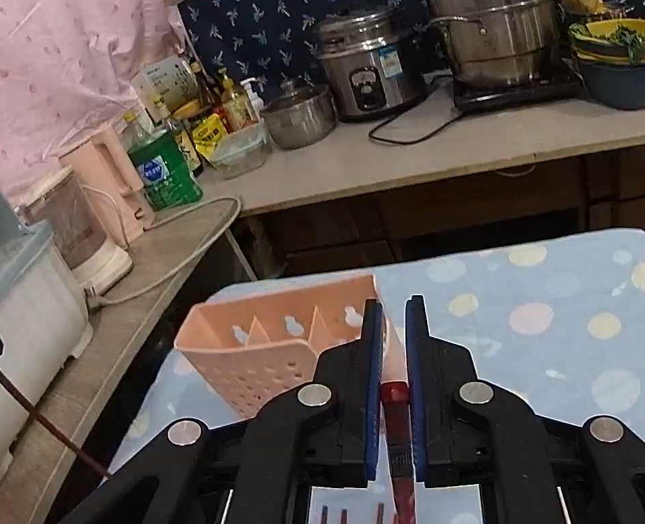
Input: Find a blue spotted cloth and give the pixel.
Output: [583, 351]
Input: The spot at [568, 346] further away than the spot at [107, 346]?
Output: no
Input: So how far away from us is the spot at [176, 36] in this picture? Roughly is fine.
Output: 122 cm or so.
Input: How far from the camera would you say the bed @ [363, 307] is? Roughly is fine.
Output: I'd need a view that shows the bed, and this one doesn't.
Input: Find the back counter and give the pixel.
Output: [461, 154]
